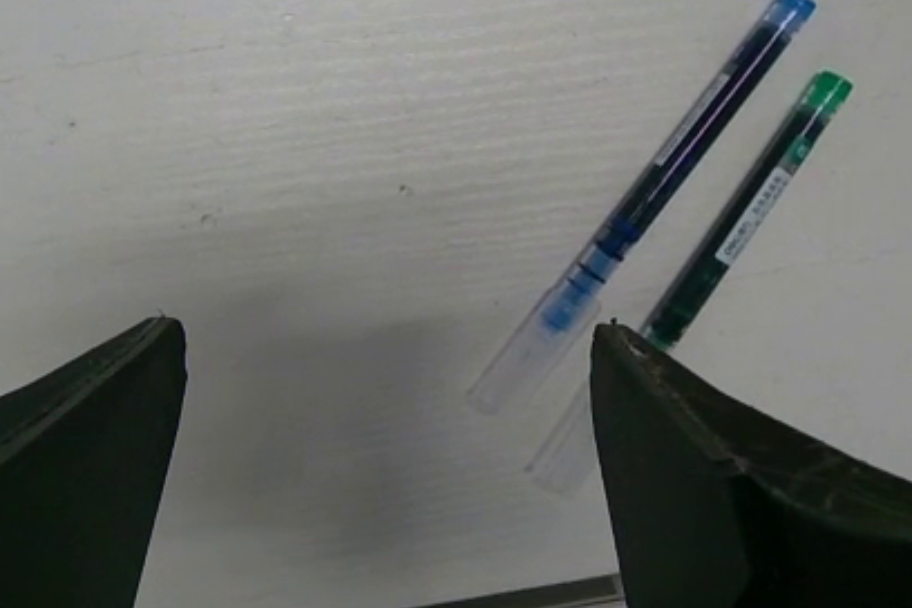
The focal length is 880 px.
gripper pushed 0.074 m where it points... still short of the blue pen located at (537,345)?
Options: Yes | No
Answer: No
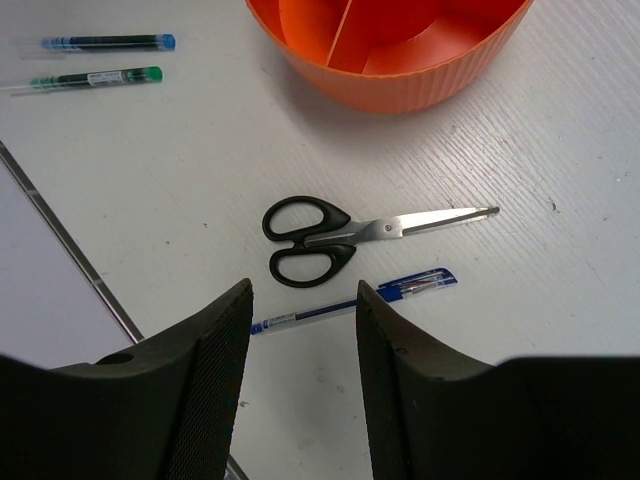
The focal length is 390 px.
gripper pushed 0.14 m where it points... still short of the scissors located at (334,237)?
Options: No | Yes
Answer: No
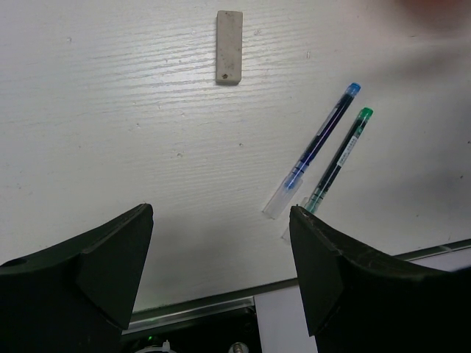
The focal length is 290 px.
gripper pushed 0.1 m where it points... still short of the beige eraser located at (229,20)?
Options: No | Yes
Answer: Yes
